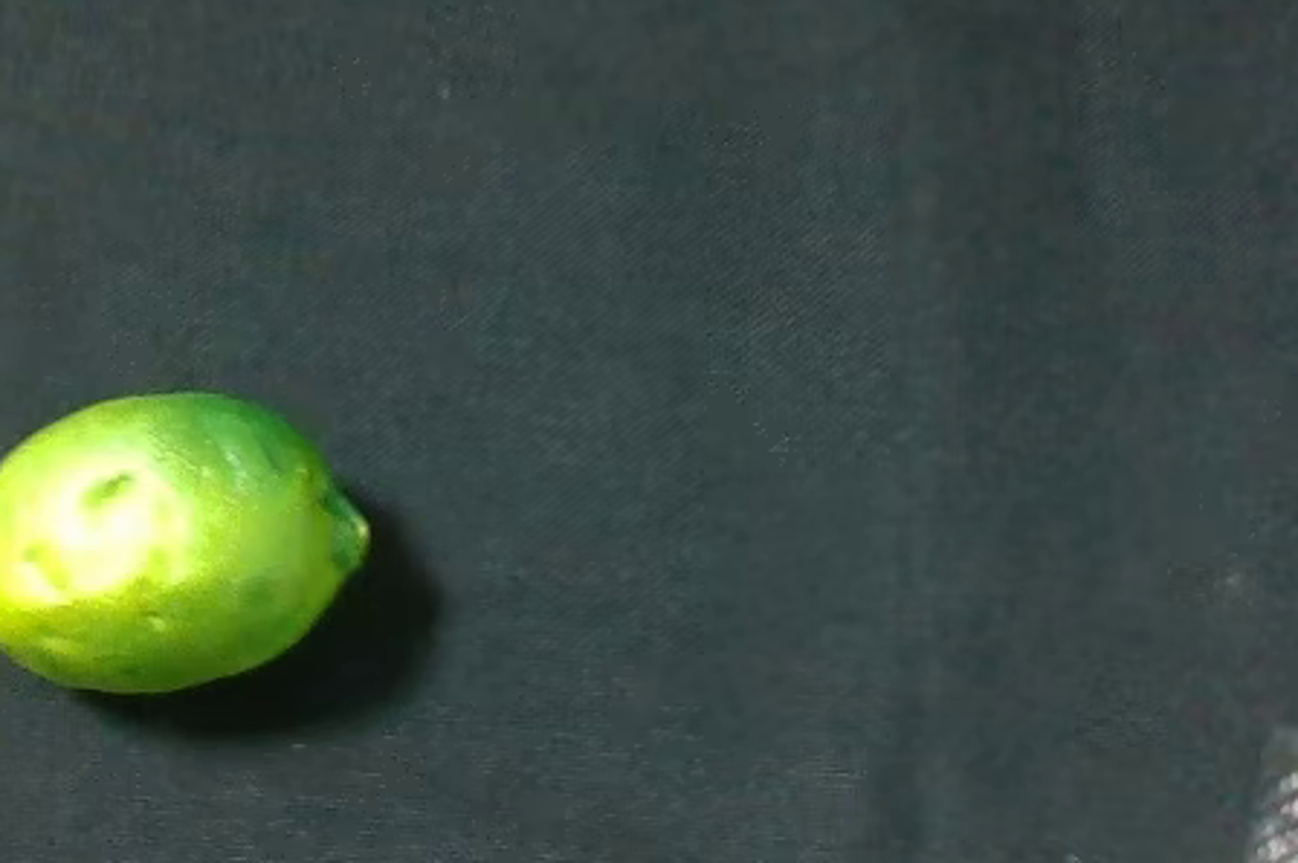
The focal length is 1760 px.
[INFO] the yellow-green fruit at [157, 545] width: 7.4cm
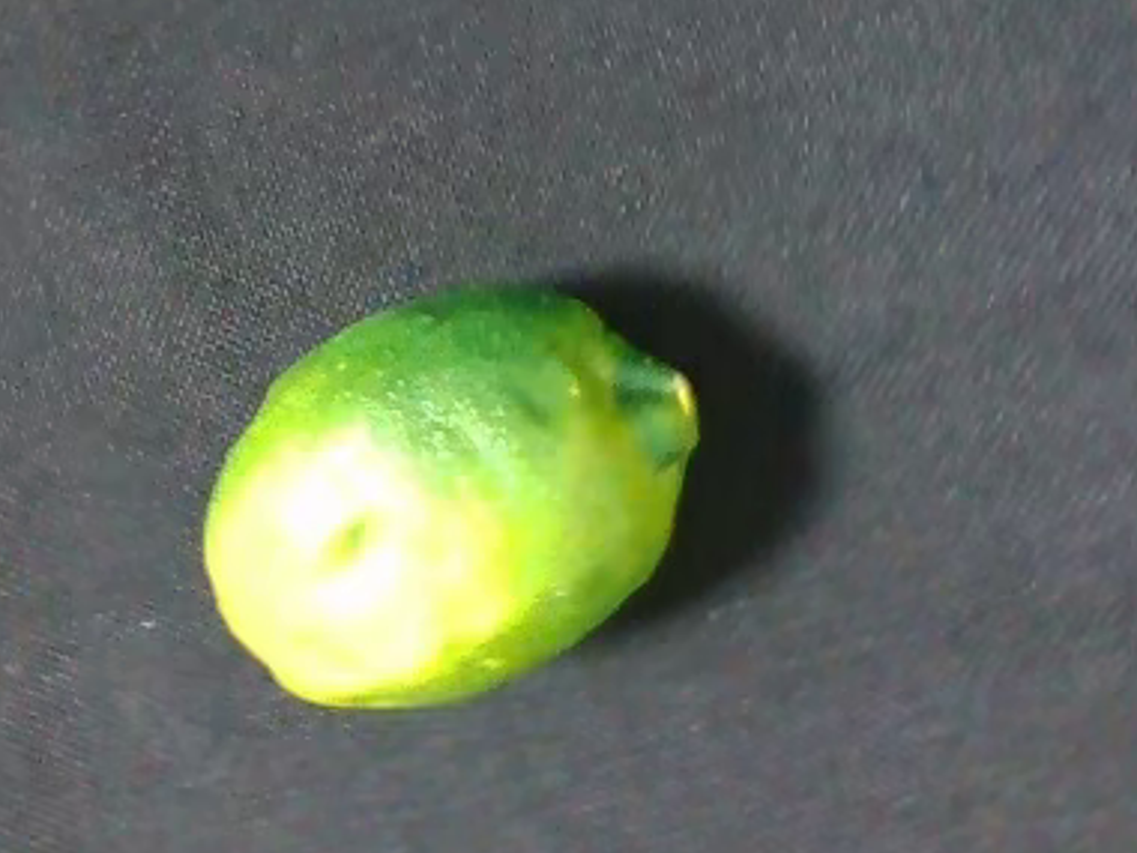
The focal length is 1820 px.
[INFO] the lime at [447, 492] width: 8.3cm
